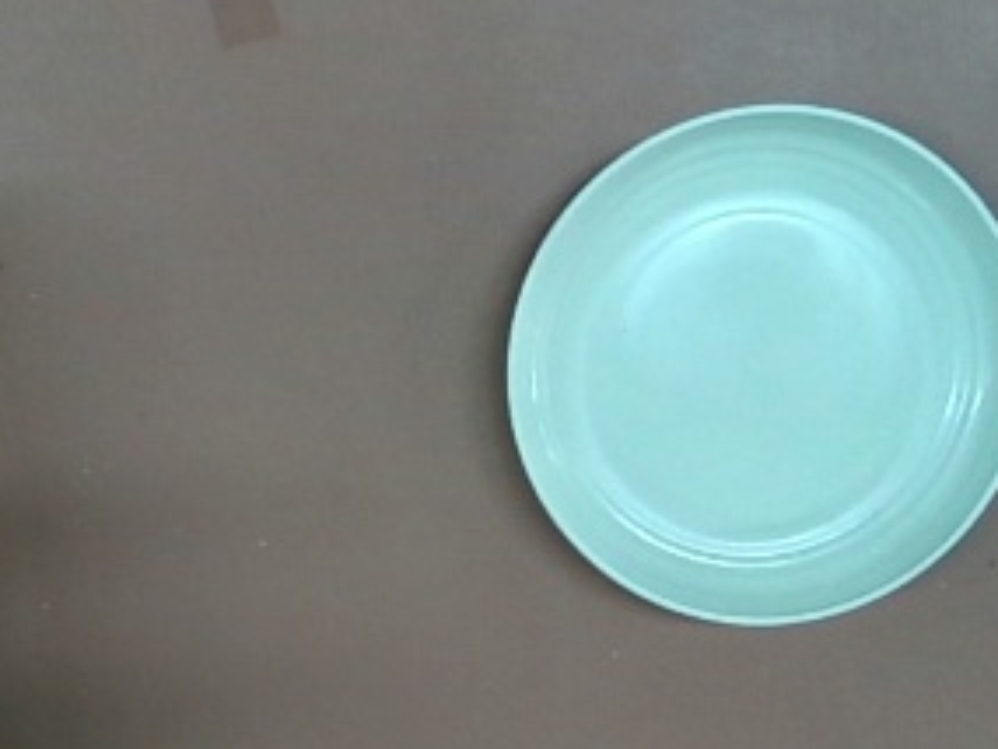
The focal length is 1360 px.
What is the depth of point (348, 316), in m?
0.543
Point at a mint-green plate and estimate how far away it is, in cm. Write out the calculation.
Position in the image: (768, 348)
Opposite edges: (770, 106), (770, 624)
Apparent span = 624 - 106 = 518 px
Real span ≈ 20.1 cm
Depth = focal length × real span / apparent span = 1360 × 20.1 / 518 = 52.8 cm
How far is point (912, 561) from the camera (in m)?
0.532
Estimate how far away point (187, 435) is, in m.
0.553
